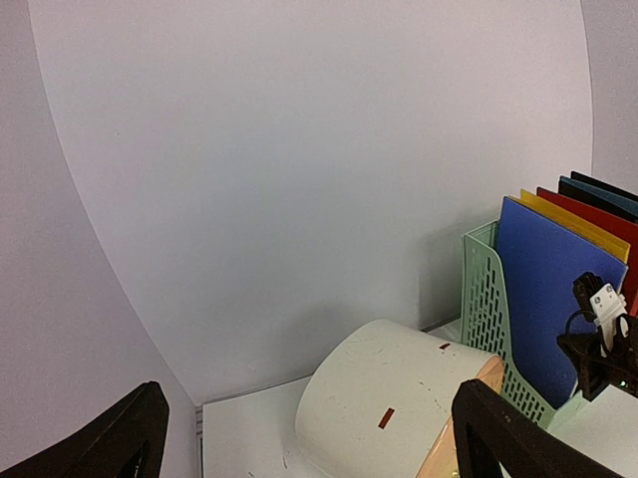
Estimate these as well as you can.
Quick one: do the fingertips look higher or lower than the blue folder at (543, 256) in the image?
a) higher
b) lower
b) lower

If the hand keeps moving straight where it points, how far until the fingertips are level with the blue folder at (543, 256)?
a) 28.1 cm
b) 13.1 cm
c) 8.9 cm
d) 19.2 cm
a) 28.1 cm

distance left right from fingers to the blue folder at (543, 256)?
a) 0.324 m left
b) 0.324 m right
b) 0.324 m right

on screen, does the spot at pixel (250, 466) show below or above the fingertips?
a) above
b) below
b) below

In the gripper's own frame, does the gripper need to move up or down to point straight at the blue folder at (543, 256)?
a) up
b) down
b) down

